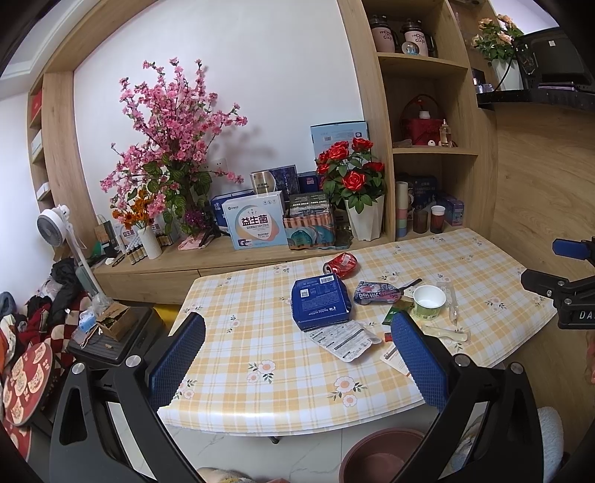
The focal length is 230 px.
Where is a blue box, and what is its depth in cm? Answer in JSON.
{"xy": [321, 302], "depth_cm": 55.2}
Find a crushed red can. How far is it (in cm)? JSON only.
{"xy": [341, 265], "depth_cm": 70.5}
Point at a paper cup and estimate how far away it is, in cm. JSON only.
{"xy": [428, 297], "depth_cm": 49.9}
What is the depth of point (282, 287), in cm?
71.3
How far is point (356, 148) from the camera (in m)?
0.83
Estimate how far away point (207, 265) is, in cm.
100.9
